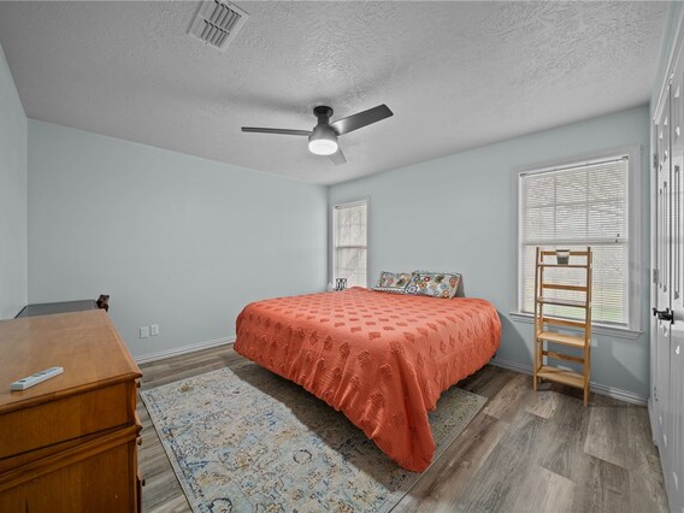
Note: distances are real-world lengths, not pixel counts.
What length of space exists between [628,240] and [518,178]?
1095 mm

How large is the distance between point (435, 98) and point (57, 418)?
2.83 metres

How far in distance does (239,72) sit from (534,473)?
3.14m

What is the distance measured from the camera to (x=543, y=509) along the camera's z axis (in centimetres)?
147

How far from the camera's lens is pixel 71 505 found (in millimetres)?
875

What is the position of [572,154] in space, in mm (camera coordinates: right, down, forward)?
(2229, -985, 2877)

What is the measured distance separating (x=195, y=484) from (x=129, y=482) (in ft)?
2.54

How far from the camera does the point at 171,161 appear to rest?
3557 mm

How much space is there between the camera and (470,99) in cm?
241

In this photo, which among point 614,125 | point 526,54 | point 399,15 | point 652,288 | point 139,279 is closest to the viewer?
point 399,15

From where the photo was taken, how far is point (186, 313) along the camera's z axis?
369 cm

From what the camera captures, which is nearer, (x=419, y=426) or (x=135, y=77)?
(x=419, y=426)

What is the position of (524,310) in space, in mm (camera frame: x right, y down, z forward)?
(1988, 588, 3232)

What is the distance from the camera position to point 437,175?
3882mm

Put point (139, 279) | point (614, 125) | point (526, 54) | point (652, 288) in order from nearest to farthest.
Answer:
1. point (526, 54)
2. point (652, 288)
3. point (614, 125)
4. point (139, 279)

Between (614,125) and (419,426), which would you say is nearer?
(419,426)

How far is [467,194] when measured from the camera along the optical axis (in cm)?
361

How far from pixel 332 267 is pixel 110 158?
11.6 ft

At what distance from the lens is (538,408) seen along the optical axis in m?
2.41

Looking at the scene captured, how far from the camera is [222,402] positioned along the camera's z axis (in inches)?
95.1

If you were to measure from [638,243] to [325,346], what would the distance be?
111 inches

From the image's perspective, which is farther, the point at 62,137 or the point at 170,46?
the point at 62,137

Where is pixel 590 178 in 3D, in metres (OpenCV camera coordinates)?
(2.37, -0.74, 2.84)
